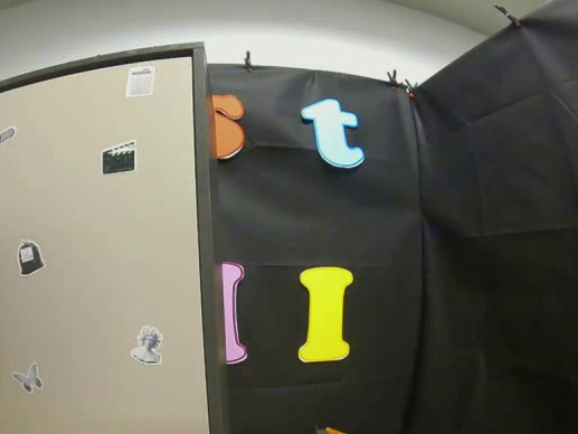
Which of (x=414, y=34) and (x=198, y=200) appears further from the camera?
(x=414, y=34)

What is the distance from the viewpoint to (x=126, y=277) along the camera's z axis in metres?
0.31

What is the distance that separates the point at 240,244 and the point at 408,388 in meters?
0.69

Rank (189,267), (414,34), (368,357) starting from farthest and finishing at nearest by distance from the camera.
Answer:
1. (414,34)
2. (368,357)
3. (189,267)

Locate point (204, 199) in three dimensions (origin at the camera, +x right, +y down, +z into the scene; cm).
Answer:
(-8.0, -2.0, 33.6)

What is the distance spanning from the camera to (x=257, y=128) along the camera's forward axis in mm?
953

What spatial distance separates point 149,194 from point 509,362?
805 millimetres

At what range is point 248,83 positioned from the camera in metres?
0.99

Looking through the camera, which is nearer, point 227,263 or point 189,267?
point 189,267

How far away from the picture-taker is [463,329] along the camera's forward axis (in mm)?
805

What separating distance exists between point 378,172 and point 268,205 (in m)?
0.34

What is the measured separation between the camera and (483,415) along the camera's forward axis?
25.68 inches

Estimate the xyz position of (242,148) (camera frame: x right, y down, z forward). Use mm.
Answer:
(-117, -208, 932)

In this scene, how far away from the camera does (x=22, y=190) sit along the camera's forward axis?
307 mm

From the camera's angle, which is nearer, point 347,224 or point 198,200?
point 198,200

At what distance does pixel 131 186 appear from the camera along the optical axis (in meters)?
0.33

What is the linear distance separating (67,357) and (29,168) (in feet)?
0.77

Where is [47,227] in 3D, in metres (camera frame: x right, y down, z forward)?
(-0.240, 0.003, 0.304)

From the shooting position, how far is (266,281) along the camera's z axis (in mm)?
887

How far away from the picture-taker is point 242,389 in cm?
81.9

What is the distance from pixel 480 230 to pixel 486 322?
0.25m

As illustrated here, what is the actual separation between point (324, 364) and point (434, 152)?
74.5 cm

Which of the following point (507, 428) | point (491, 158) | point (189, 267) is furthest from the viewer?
point (491, 158)
